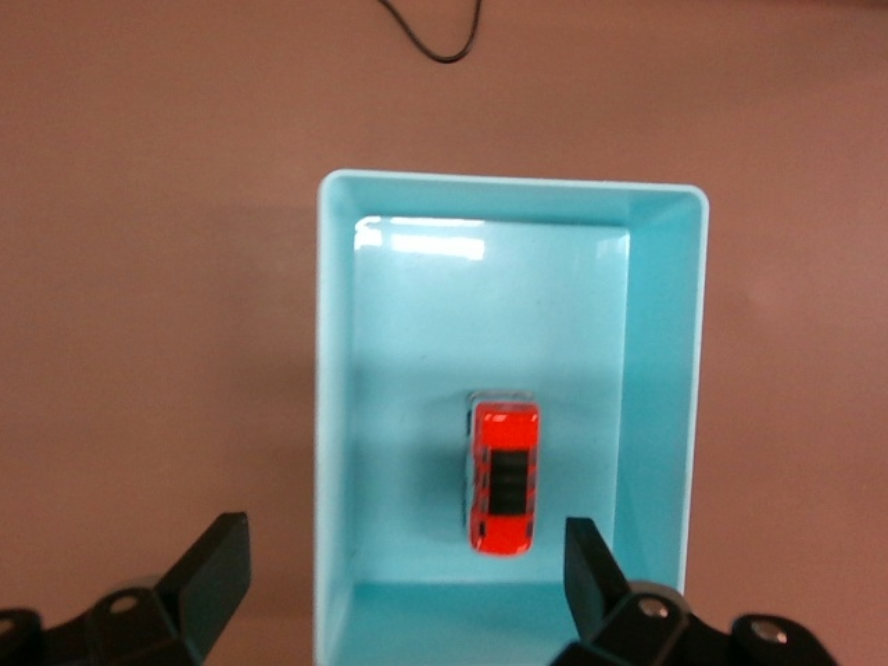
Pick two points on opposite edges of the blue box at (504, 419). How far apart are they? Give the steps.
Actual size ≈ 23.7 cm
Edges: (316, 417), (694, 423)
Size in pixels = √((694 - 316)² + (423 - 417)²) = 378 px
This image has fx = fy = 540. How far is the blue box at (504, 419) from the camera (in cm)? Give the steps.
Depth = focal length · actual size / size in pixels = 540 · 23.7 / 378 = 33.9 cm
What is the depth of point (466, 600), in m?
0.424
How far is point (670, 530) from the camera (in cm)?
35.8
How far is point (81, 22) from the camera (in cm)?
39.6
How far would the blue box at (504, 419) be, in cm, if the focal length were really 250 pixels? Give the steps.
Depth = focal length · actual size / size in pixels = 250 · 23.7 / 378 = 15.7 cm
